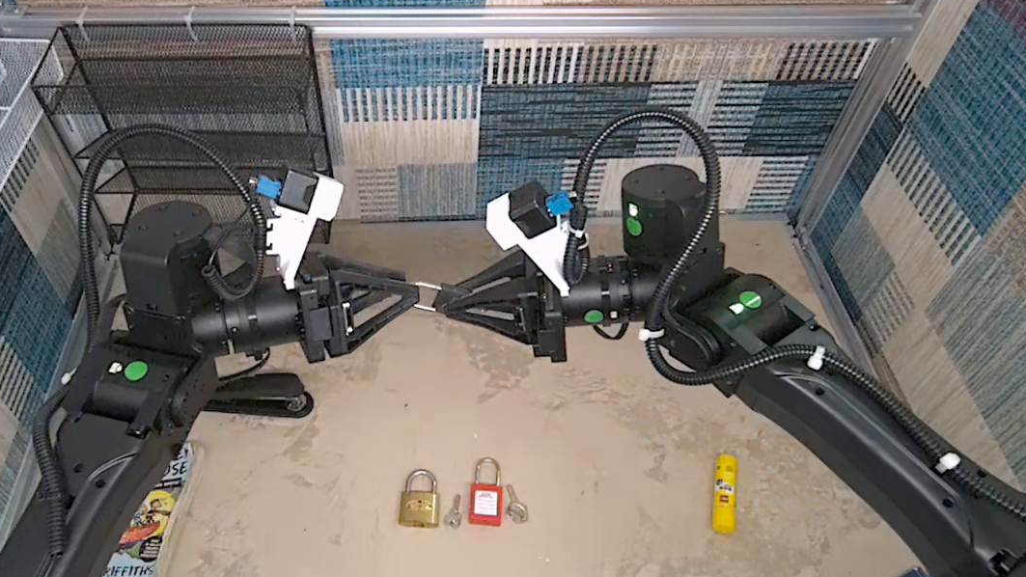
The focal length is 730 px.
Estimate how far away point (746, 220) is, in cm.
129.0
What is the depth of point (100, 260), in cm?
125.8
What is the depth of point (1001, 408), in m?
0.862
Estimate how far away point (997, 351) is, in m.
0.866
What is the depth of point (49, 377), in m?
1.096
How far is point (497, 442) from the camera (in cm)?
97.4
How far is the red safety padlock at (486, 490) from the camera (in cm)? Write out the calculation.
Physical size ~ 9.3 cm
Opposite edges: (486, 454), (486, 527)
Apparent size = 527 - 454 = 73 px
Depth = focal length * physical size / apparent size = 730 * 9.3 / 73 = 93.0 cm
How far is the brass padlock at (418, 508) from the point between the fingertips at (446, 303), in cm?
36.3
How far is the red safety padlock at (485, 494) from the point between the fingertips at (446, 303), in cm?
35.7
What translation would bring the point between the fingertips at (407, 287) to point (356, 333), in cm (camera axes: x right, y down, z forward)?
-4.0, 3.8, -4.1
